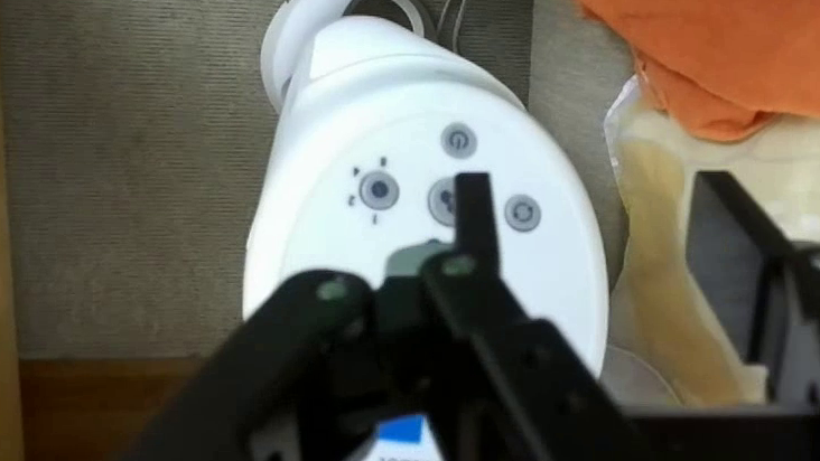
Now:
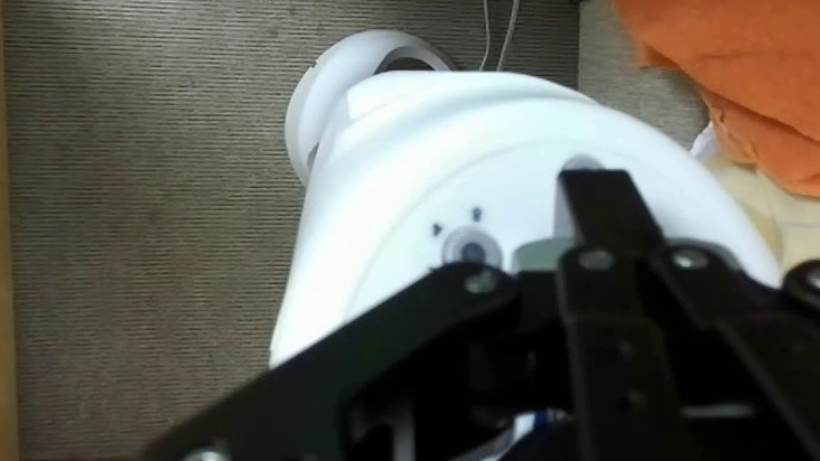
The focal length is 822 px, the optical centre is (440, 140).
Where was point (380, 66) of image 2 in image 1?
[349, 5]
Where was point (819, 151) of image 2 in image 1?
[714, 102]
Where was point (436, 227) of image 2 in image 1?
[355, 170]
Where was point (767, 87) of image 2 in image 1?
[675, 46]
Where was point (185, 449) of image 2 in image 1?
on the gripper
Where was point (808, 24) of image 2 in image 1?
out of view
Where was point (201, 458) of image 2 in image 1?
on the gripper
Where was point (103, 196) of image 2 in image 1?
[90, 119]
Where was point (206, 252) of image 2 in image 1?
[187, 173]
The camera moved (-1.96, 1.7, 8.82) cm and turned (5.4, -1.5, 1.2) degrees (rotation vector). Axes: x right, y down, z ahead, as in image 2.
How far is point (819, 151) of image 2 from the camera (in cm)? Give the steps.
In image 1: (714, 102)
Lens distortion: small
Without the rotation = (714, 102) rotated by (-5.4, 1.5, -1.2) degrees = (738, 174)
Parallax in x = 738 − 819 = -81 px
Pixels from centre = 738 − 440 = 298 px
Depth = (focal length × move right − pixels from centre × move ahead) / parallax = (822 × (-1.96) − 298 × 8.82) / (-81) = (-1611.12 − 2628.36) / (-81) = -4239.48 / (-81) = 52.3 cm
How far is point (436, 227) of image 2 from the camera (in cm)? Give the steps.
In image 1: (355, 170)
Lens distortion: small
Without the rotation = (355, 170) rotated by (-5.4, 1.5, -1.2) degrees = (378, 249)
Parallax in x = 378 − 436 = -58 px
Pixels from centre = 378 − 440 = -62 px
Depth = (focal length × move right − pixels from centre × move ahead) / parallax = (822 × (-1.96) − (-62) × 8.82) / (-58) = (-1611.12 − (-546.84)) / (-58) = -1064.28 / (-58) = 18.3 cm
